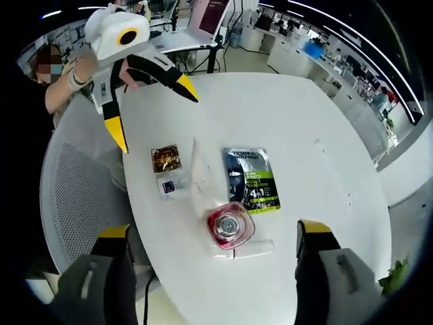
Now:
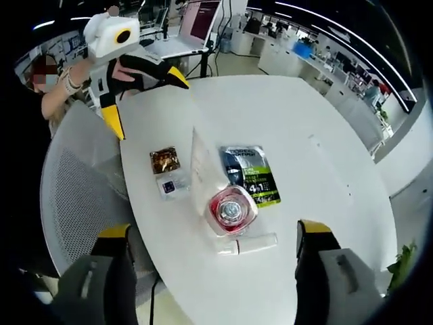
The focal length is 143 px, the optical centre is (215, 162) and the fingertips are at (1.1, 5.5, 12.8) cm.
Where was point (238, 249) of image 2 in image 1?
[233, 254]
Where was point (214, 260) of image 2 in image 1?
[211, 263]
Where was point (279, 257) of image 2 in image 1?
[276, 262]
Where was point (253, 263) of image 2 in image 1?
[250, 267]
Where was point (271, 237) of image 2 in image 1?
[268, 244]
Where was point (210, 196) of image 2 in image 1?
[209, 208]
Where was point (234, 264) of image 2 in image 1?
[231, 268]
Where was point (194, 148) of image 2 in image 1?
[194, 158]
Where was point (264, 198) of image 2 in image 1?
[264, 203]
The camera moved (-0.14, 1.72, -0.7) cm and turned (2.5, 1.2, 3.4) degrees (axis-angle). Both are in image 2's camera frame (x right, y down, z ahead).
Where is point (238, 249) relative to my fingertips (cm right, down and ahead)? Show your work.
In image 1: (233, 254)
Lens distortion: too large to triangulate
Depth: about 21.3 cm
Right of the camera: about 4.0 cm
Down from the camera: about 15.2 cm
Offset = (right, down, depth) - fingertips = (4.0, 15.2, 21.3) - (1.1, 5.5, 12.8) = (2.9, 9.7, 8.5) cm
Would the fingertips close on that exact spot? no
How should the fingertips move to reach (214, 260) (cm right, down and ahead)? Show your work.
In image 1: (211, 263)
Lens distortion: too large to triangulate
Depth: about 22.0 cm
Right of the camera: about -0.1 cm
Down from the camera: about 18.2 cm
Offset = (right, down, depth) - fingertips = (-0.1, 18.2, 22.0) - (1.1, 5.5, 12.8) = (-1.2, 12.7, 9.2) cm
Would the fingertips close on that exact spot? no
